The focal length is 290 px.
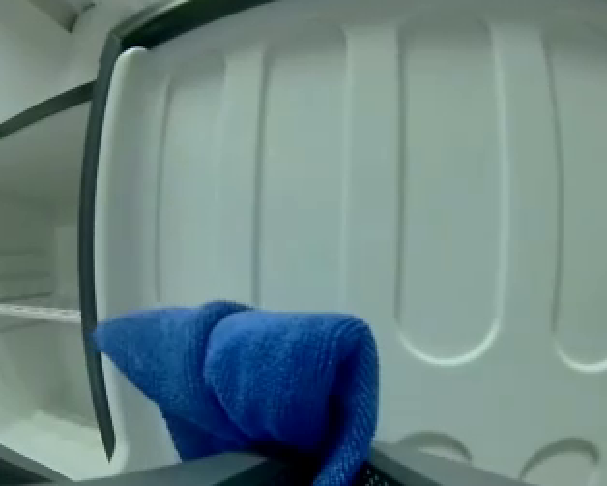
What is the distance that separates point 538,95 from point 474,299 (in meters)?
0.08

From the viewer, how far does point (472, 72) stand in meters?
0.10

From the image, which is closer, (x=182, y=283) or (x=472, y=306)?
(x=472, y=306)

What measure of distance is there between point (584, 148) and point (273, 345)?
13.2cm

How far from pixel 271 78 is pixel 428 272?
10.9 centimetres

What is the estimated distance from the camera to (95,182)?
0.487ft

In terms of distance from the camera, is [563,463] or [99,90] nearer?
[563,463]

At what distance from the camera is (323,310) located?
113 millimetres

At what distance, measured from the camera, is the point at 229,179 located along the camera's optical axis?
0.438 ft

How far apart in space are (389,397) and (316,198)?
0.277ft

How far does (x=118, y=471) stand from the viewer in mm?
118

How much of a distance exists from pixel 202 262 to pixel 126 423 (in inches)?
3.95

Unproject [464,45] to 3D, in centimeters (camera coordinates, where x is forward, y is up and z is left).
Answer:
(10.0, 8.3, -6.2)

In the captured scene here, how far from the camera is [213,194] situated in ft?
0.45

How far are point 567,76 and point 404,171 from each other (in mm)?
80

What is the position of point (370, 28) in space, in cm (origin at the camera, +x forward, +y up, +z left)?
(11.4, 9.4, -2.6)

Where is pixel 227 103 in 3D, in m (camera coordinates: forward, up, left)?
(0.137, 0.067, 0.037)

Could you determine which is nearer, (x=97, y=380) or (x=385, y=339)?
(x=385, y=339)

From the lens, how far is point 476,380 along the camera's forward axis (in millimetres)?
89

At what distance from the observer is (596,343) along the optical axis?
0.07 metres

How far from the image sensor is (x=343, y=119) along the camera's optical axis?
0.12m
